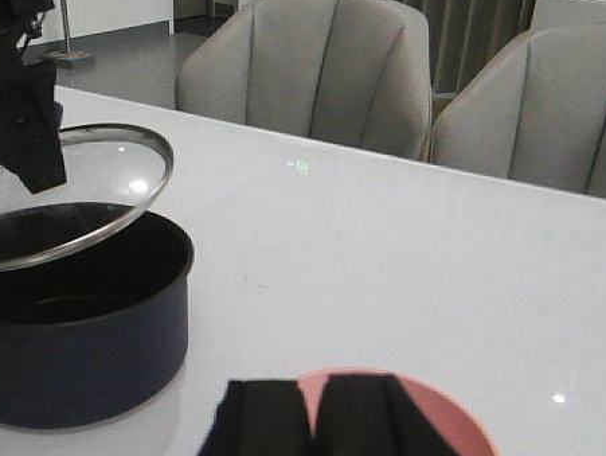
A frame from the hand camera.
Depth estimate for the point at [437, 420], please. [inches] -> 15.2
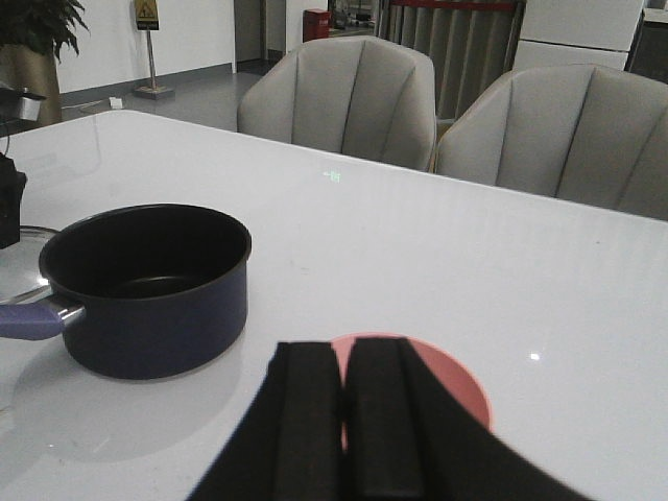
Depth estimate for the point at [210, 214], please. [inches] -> 20.6
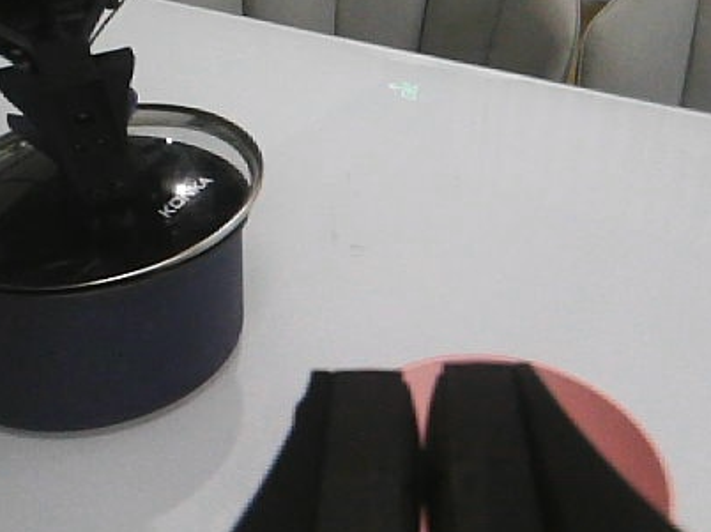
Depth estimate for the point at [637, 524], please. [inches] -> 3.1
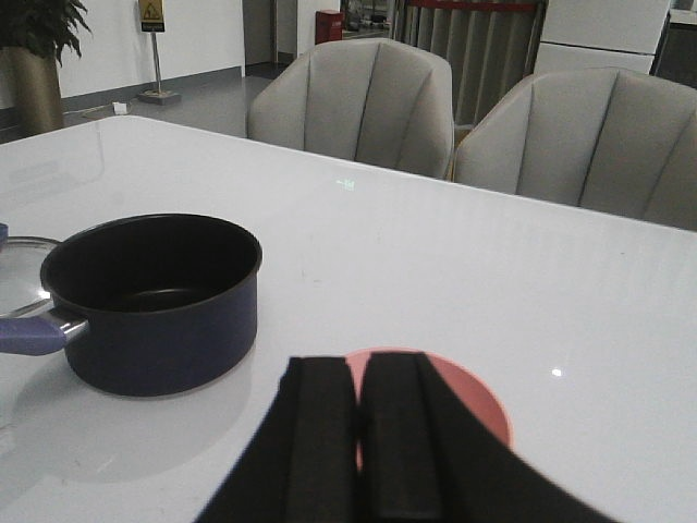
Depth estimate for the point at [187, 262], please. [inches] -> 21.5
